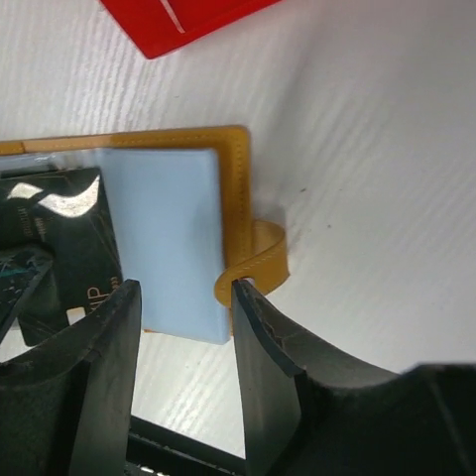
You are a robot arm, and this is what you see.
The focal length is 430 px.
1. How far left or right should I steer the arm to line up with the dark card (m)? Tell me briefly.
Probably 0.066 m left.
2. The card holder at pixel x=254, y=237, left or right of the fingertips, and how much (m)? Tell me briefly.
0.031 m right or so.
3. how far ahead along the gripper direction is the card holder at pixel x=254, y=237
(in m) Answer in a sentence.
It's 0.042 m.
